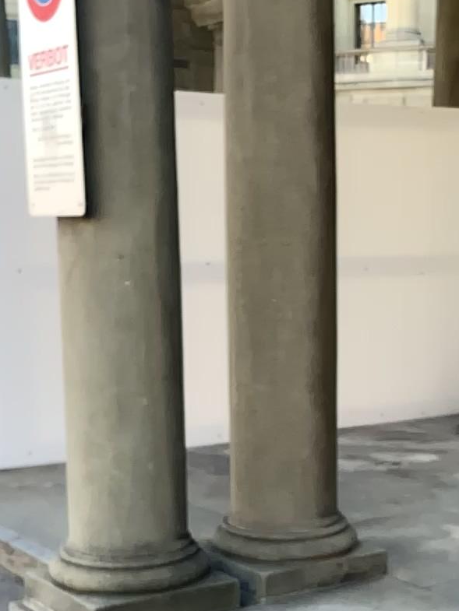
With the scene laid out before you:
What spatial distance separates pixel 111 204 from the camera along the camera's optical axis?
423 centimetres

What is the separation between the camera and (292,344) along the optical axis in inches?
181

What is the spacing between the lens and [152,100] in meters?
4.22

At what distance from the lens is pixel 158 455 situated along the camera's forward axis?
4.31 metres

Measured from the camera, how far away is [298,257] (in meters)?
4.58

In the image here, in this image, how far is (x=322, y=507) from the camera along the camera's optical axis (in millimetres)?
4673

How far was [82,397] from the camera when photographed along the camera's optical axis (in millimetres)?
4319

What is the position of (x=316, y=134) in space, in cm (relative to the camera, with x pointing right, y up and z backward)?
(32, 61, -460)

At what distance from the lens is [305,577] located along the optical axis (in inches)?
179

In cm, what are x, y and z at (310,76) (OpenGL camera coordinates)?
(29, 81, -457)

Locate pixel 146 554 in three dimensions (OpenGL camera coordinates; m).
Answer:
(-0.29, -0.87, -4.30)

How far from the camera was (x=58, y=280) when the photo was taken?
434 cm
